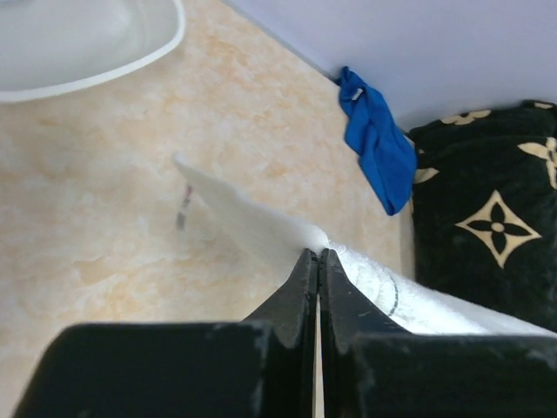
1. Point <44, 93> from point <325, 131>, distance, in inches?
19.3 in.
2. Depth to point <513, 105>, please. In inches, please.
32.9 in.
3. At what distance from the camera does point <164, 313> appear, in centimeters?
47.9 cm.
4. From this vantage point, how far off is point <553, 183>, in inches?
29.0 in.
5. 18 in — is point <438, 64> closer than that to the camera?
Nope.
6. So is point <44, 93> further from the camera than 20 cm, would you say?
Yep.
